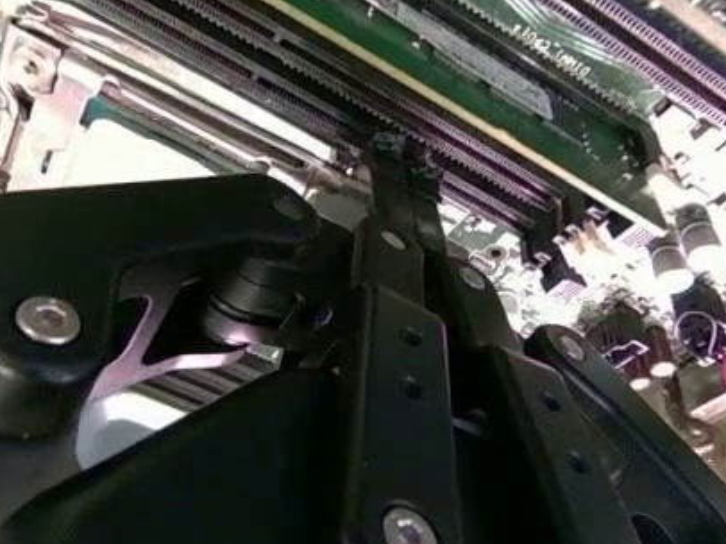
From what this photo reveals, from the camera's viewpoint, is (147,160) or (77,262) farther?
(147,160)

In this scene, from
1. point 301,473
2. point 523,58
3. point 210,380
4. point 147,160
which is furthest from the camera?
point 210,380

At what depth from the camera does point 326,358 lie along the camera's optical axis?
0.314ft

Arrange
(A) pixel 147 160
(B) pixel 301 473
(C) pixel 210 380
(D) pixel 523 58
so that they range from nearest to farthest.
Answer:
(B) pixel 301 473, (D) pixel 523 58, (A) pixel 147 160, (C) pixel 210 380

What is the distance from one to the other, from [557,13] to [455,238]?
61 millimetres

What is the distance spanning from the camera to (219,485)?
68 mm

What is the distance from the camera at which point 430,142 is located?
0.150 m

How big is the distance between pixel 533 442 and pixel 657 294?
113mm

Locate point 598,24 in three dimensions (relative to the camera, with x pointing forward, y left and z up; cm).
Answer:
(12.1, -4.0, 4.3)

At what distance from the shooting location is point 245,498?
68 millimetres

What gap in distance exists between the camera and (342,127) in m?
0.152

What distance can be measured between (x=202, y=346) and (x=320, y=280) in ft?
0.069

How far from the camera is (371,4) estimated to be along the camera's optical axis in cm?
11.2

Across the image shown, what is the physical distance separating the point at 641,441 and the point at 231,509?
6.5cm

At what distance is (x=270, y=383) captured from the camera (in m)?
0.083

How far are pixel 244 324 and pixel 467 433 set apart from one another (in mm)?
38

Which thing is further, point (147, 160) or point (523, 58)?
point (147, 160)

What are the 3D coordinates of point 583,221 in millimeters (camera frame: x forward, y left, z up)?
(152, -47, 11)

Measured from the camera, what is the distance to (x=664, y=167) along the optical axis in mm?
136

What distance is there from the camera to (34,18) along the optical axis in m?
0.137

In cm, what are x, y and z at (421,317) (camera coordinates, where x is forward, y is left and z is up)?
(9.6, -0.8, -0.6)

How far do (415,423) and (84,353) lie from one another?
35 mm

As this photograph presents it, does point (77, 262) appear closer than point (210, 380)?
Yes
